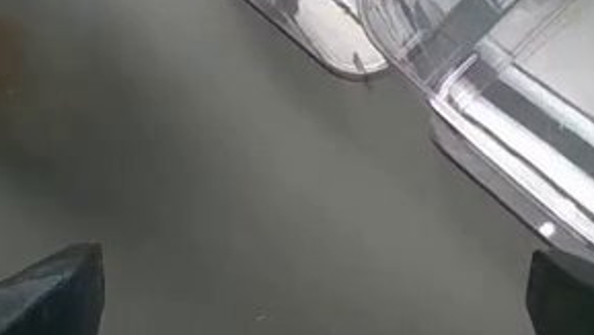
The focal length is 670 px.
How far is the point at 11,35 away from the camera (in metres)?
0.414

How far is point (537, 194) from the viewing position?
29.6 cm

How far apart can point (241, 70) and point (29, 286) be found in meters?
0.282

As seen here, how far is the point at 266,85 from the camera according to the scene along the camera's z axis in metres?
0.351

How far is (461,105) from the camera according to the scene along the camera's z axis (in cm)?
31.7

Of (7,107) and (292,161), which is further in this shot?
(7,107)

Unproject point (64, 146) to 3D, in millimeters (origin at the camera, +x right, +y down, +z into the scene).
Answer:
(-135, -12, 376)

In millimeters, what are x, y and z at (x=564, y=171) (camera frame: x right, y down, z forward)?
(115, 2, 296)

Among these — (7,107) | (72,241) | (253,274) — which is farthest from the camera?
(7,107)

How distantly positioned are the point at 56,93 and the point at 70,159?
0.151 feet

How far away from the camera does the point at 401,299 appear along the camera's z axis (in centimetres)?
29.9

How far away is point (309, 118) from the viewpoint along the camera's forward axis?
33.8 centimetres

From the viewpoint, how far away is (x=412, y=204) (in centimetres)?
31.0

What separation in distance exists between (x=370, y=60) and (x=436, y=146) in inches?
2.22

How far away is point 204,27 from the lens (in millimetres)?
374

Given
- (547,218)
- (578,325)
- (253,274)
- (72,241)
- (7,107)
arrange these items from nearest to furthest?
(578,325) < (547,218) < (253,274) < (72,241) < (7,107)

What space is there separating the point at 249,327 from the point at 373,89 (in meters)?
0.131

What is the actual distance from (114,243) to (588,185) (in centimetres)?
23.1

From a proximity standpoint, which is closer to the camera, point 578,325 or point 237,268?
point 578,325

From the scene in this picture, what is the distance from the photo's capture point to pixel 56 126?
15.06 inches

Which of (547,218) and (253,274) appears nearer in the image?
(547,218)

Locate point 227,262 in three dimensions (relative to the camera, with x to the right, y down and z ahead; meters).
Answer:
(-0.035, 0.046, 0.328)

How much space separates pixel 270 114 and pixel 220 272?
0.278ft
